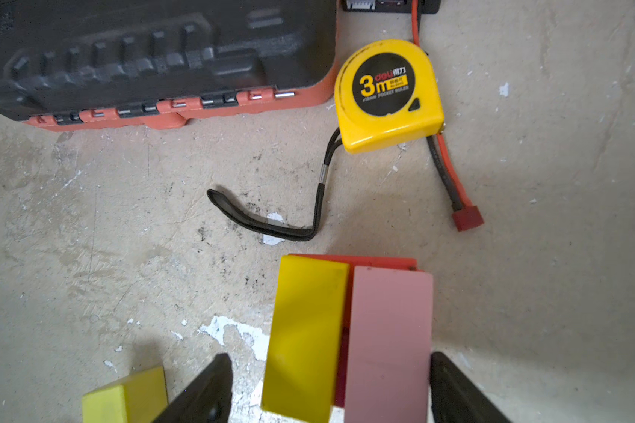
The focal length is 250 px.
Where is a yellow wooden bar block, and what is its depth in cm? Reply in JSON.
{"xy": [303, 339], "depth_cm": 10.1}
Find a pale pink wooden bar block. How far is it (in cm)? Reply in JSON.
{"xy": [387, 359], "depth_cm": 9.3}
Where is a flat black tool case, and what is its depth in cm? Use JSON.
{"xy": [143, 54], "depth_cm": 14.2}
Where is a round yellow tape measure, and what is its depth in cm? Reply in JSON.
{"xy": [387, 97], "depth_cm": 14.3}
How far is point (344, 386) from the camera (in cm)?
10.4
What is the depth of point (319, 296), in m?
0.10
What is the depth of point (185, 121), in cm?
19.3
